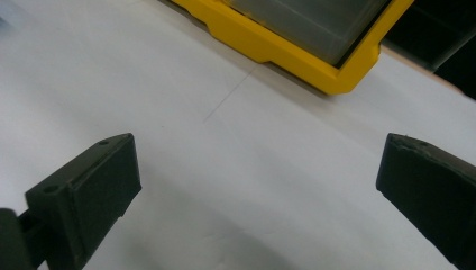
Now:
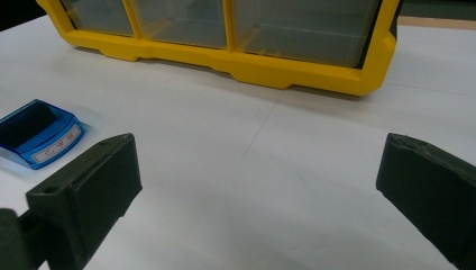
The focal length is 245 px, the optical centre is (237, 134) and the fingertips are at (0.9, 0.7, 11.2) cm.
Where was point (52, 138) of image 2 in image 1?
out of view
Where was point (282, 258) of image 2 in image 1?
[229, 236]
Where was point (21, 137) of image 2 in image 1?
out of view
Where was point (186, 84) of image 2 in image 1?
[152, 18]
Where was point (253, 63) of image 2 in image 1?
[237, 23]
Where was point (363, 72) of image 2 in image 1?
[340, 72]
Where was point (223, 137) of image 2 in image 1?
[186, 93]
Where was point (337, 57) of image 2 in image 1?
[319, 49]
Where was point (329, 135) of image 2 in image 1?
[294, 124]
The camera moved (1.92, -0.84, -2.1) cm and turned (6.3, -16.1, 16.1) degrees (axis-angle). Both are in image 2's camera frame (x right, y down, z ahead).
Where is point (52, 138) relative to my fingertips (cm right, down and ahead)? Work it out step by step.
In image 1: out of view, so can't triangulate
Estimated depth ≈ 17.9 cm
Right of the camera ≈ -13.7 cm
Down from the camera ≈ 0.3 cm
From the fingertips = (right, down, depth) − fingertips = (-13.7, 0.3, 17.9) − (0.9, 0.7, 11.2) = (-14.6, -0.4, 6.7) cm
Would closing now pinch that exact spot? no
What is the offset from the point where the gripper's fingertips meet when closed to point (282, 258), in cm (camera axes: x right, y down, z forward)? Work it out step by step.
In image 1: (229, 236)
Lens distortion: small
With the camera's turn undone = (229, 236) rotated by (-6.3, 16.1, -16.1) degrees = (336, 263)
Parallax in x = 336 − 282 = 54 px
Pixels from centre = 336 − 237 = 99 px
Depth = (focal length × move right − pixels from centre × move ahead) ÷ parallax = (245 × 1.92 − 99 × (-2.1)) ÷ 54 = (470.4 − (-207.9)) ÷ 54 = 678.3 ÷ 54 = 12.6 cm
Right of the camera = (x − centre x) × depth ÷ focal length = (282 − 237) × 12.6 ÷ 245 = 2.3 cm
Down from the camera = (y − centre y) × depth ÷ focal length = (258 − 134) × 12.6 ÷ 245 = 6.4 cm
From the fingertips = (right, down, depth) − fingertips = (2.3, 6.4, 12.6) − (0.9, 0.7, 11.2) = (1.4, 5.7, 1.4) cm
Would closing now pinch that exact spot? no
